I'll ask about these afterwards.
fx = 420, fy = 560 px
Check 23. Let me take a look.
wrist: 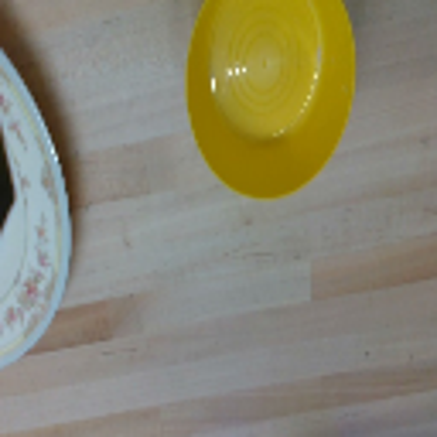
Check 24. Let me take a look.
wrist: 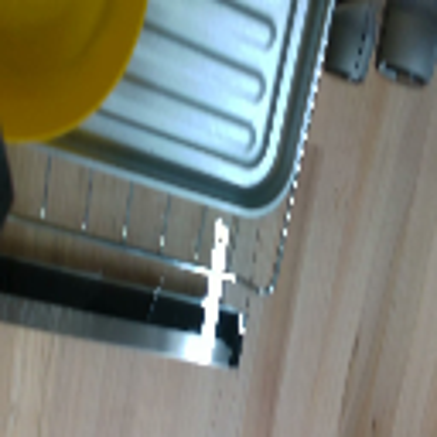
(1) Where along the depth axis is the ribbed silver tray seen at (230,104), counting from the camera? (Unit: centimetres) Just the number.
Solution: 24.1
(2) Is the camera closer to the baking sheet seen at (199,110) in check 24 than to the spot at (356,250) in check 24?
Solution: Yes
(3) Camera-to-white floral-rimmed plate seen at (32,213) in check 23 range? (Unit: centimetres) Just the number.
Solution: 36.2
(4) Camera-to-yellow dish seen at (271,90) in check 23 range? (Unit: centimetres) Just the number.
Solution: 32.6
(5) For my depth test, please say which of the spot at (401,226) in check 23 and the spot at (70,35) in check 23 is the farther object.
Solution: spot at (401,226) in check 23
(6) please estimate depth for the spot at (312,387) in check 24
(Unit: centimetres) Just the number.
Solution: 41.0
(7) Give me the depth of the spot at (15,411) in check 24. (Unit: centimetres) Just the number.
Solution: 35.2
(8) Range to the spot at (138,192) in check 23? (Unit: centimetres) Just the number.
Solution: 35.8
